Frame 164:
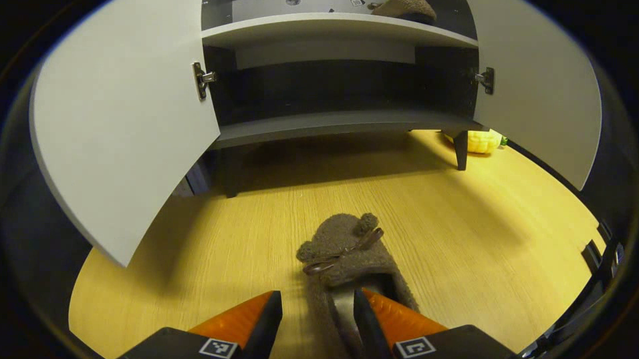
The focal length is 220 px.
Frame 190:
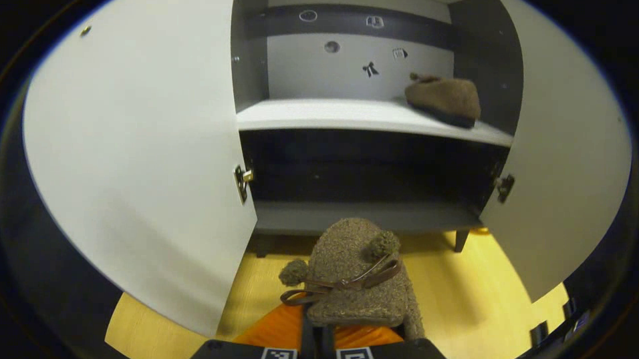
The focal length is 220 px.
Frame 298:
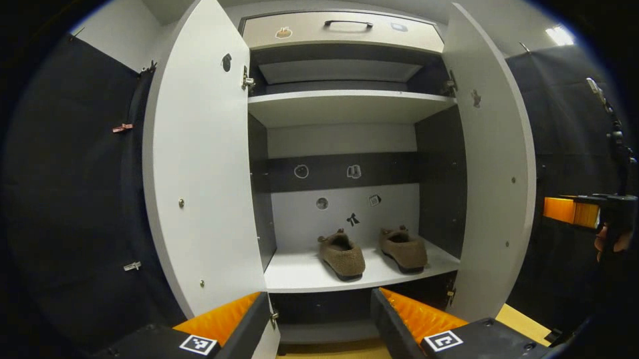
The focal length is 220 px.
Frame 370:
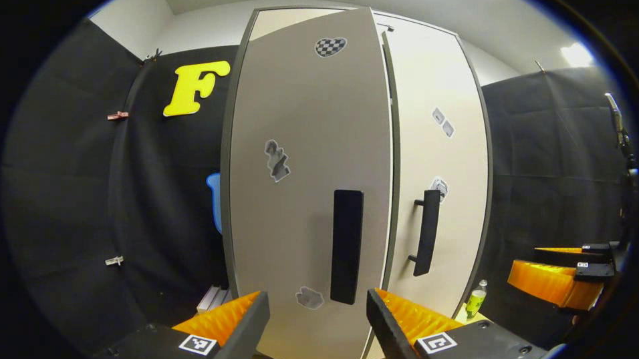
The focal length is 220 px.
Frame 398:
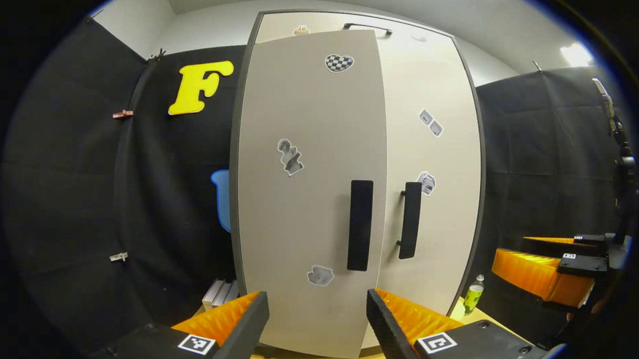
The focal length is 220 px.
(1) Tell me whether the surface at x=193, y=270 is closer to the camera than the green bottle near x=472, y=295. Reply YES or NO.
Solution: NO
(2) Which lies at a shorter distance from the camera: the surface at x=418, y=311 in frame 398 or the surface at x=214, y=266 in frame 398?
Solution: The surface at x=418, y=311 in frame 398 is the nearer one.
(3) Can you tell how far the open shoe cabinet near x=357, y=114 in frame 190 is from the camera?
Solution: I'd say 30 cm.
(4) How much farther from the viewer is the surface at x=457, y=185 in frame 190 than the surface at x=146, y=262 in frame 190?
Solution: 34 cm more distance.
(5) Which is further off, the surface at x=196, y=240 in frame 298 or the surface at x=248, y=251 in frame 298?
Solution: The farther one is the surface at x=248, y=251 in frame 298.
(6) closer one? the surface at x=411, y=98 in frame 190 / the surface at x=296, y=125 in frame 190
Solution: The surface at x=296, y=125 in frame 190 is closer to the camera.
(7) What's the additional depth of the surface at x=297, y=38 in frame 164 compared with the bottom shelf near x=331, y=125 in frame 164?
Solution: That's about 12 cm.
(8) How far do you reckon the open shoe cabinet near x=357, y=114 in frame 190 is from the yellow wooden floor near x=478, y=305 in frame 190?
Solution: Approximately 48 cm.
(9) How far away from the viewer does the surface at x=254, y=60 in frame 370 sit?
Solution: 34 cm.
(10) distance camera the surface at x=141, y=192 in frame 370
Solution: The camera is 68 cm from the surface at x=141, y=192 in frame 370.
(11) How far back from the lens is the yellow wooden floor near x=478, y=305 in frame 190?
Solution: The camera is 27 cm from the yellow wooden floor near x=478, y=305 in frame 190.
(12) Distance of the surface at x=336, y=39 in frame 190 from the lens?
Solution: Around 41 cm.
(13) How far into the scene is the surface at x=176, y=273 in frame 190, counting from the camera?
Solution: Somewhere near 14 cm.
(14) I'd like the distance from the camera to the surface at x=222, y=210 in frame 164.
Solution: The camera is 33 cm from the surface at x=222, y=210 in frame 164.
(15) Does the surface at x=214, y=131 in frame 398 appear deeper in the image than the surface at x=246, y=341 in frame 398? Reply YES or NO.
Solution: YES
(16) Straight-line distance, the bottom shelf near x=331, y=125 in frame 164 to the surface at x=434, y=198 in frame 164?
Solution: About 21 cm.
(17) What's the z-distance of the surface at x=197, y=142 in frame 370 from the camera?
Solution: About 80 cm from the camera.
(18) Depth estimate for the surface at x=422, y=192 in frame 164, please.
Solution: Around 34 cm.
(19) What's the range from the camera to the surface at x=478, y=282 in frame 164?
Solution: The depth is 17 cm.
